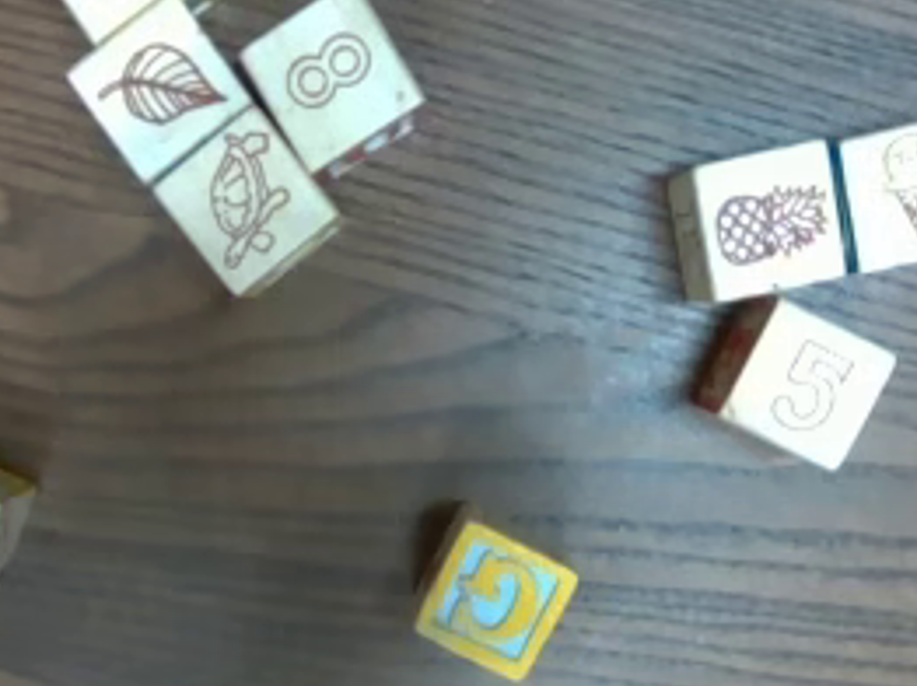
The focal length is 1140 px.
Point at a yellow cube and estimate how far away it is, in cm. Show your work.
Position in the image: (502, 586)
Opposite edges: (436, 567), (550, 629)
Span in the image = sqrt((550 - 436)**2 + (629 - 567)**2) = 130 px
Actual span ~ 3.0 cm
Depth = focal length * actual span / span in the image = 1140 * 3.0 / 130 = 26.3 cm
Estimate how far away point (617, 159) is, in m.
0.277
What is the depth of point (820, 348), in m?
0.254
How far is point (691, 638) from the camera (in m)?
0.297
